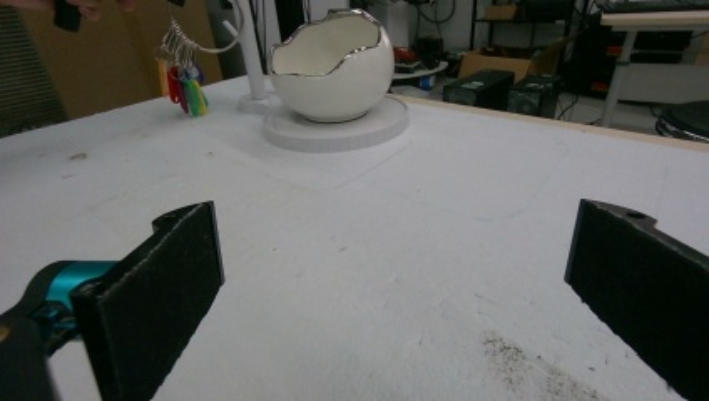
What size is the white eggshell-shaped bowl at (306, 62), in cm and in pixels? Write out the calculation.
Actual size ~ 12.1 cm
Edge pixels: (281, 97), (388, 41)
Apparent size = sqrt((388 - 281)**2 + (97 - 41)**2) = 121 px
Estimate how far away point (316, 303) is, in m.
0.19
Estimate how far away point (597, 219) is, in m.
0.09
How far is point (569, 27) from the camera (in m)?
2.52
